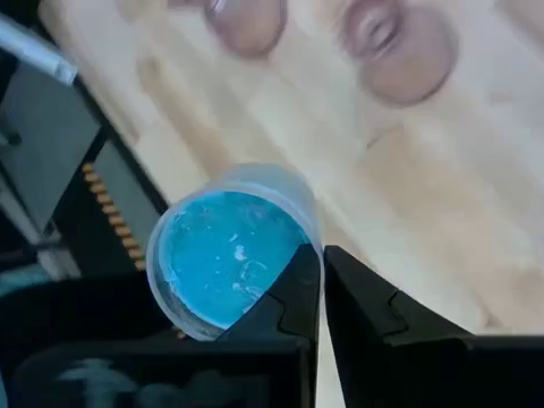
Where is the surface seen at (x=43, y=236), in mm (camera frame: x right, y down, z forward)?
(-1253, 177, 2092)

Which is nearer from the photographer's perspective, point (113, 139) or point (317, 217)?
point (317, 217)

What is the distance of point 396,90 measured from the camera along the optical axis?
26.4cm

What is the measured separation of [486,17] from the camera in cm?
22.8

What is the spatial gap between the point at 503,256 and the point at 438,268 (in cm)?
4.4

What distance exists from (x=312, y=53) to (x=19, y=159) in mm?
2317

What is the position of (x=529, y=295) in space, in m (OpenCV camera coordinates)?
(0.174, 0.061, 0.237)

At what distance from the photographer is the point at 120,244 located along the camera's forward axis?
5.716 ft

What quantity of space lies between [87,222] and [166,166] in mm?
1657

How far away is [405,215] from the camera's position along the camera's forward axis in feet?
0.898

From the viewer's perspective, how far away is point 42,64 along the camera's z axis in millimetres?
446

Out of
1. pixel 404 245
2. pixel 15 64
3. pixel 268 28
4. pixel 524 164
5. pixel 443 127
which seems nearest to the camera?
pixel 524 164

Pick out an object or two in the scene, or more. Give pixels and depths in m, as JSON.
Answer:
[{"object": "small blue candle", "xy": [229, 263], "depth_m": 0.126}]

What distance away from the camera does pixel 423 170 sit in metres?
0.262

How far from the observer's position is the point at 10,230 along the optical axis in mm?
2165

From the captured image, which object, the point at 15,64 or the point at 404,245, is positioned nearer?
the point at 404,245

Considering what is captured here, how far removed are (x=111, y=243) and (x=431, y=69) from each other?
69.81 inches

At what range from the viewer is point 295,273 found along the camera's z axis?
0.084 m
